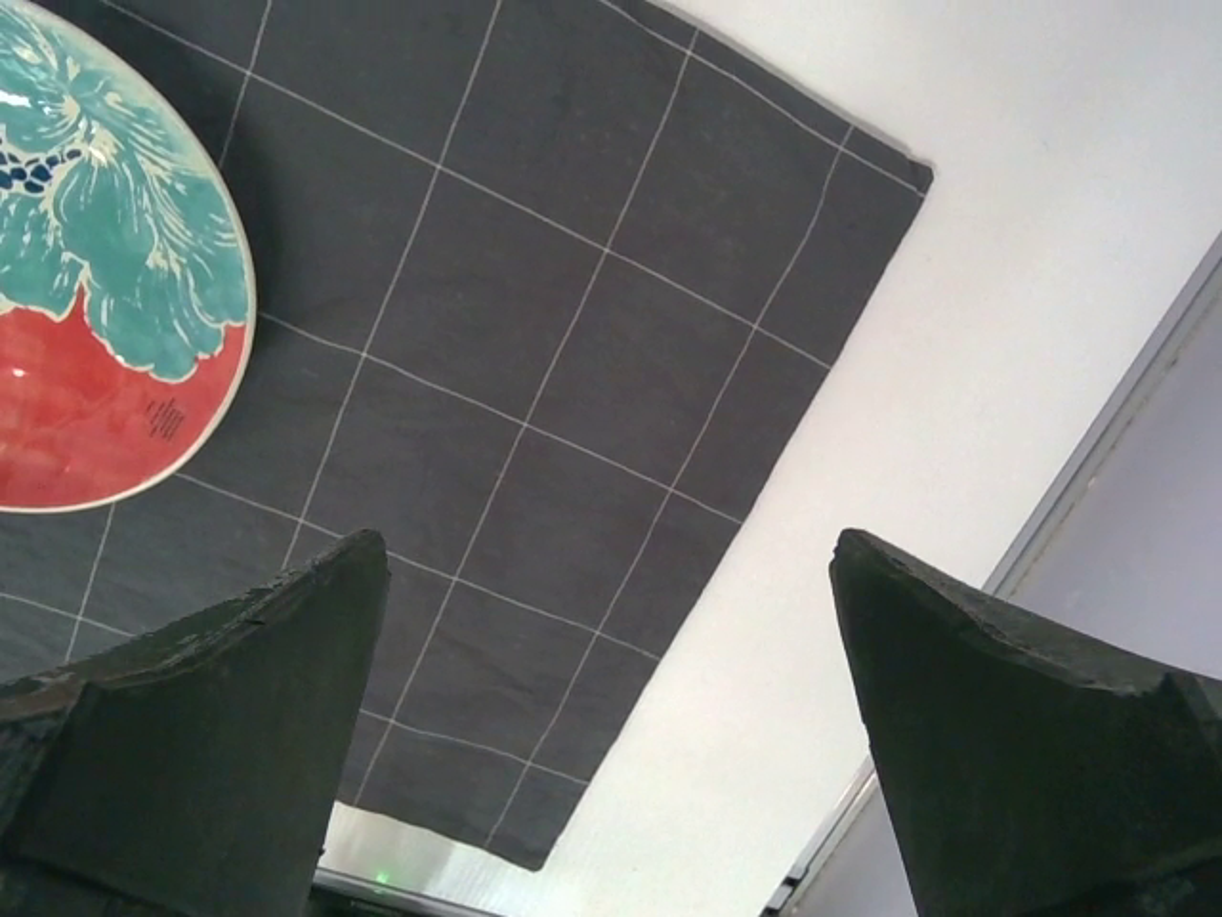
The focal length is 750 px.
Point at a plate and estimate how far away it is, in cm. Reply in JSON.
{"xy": [125, 256], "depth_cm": 33.1}
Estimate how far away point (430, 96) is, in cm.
33.5
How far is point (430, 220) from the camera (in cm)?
35.1
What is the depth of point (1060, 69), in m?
0.37
